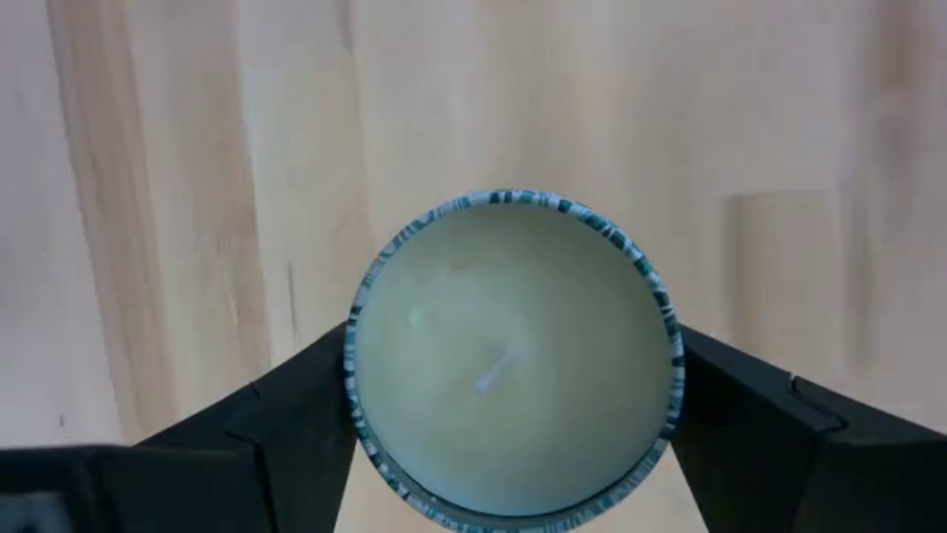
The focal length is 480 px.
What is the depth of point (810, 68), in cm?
15.9
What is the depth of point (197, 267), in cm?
18.4
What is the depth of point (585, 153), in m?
0.17
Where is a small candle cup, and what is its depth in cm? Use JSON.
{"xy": [512, 353], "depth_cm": 8.9}
